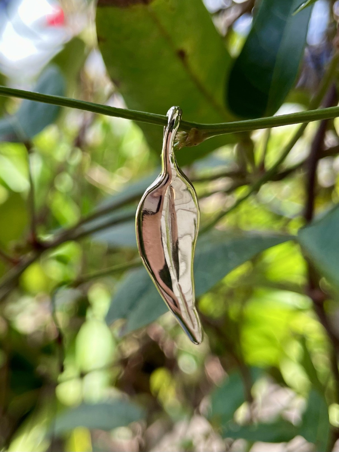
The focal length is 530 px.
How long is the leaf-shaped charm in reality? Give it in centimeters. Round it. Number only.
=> 4
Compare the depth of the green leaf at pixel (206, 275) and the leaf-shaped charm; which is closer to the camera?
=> leaf-shaped charm
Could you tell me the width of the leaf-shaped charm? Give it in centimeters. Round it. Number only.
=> 1
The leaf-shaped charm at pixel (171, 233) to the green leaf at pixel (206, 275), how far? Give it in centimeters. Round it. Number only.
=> 4
